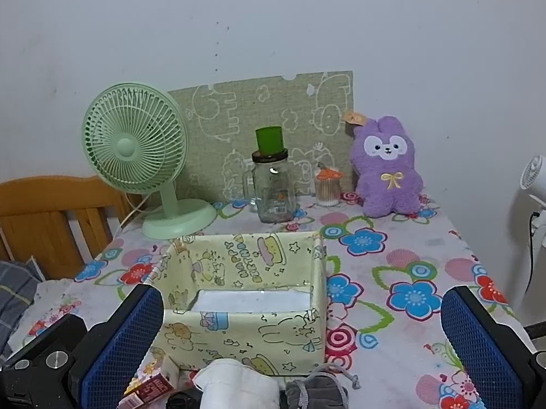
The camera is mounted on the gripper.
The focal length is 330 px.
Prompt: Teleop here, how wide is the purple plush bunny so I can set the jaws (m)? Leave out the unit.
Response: 0.117

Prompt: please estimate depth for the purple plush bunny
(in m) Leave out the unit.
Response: 0.645

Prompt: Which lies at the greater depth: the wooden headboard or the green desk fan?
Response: wooden headboard

